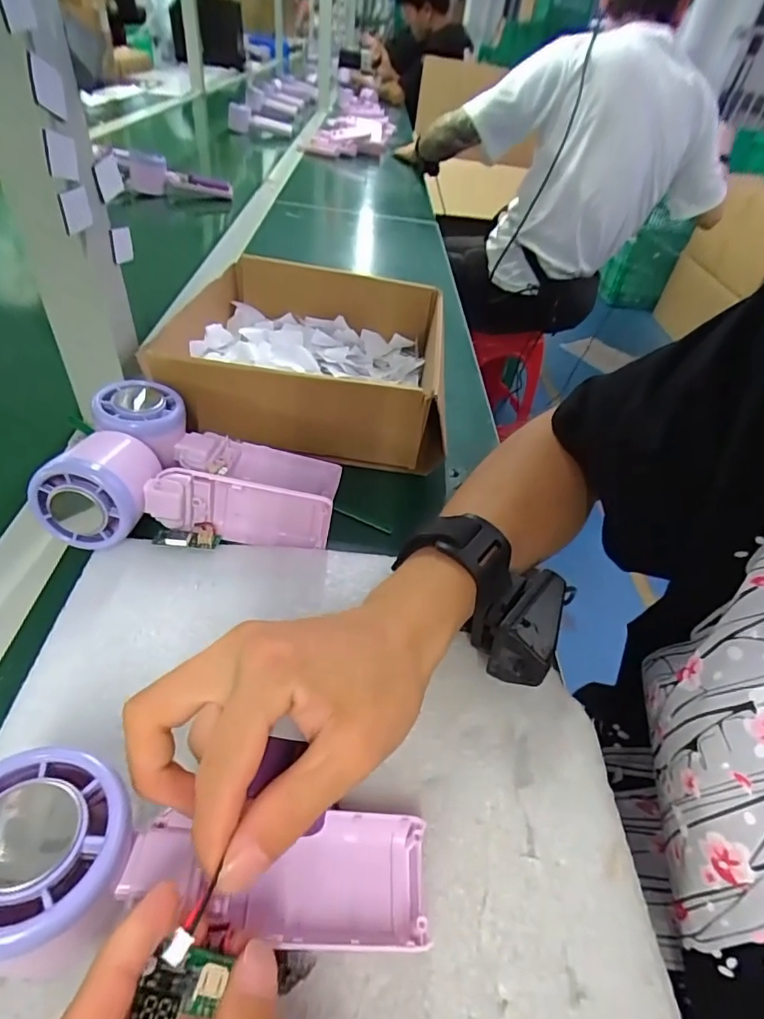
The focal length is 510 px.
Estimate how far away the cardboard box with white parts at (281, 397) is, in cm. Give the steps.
Endpoints: (137, 352), (445, 405)
True size ≈ 27.4 cm
Size in pixels = √((445 − 137)² + (405 − 352)²) = 313 px
Distance = focal length × true size ÷ size in pixels = 510 × 27.4 ÷ 313 = 44.6 cm
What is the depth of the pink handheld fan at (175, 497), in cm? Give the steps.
Endpoints: (28, 489), (337, 489)
True size ≈ 18.9 cm
Size in pixels = 337 − 28 = 309 px
Distance = focal length × true size ÷ size in pixels = 510 × 18.9 ÷ 309 = 31.2 cm
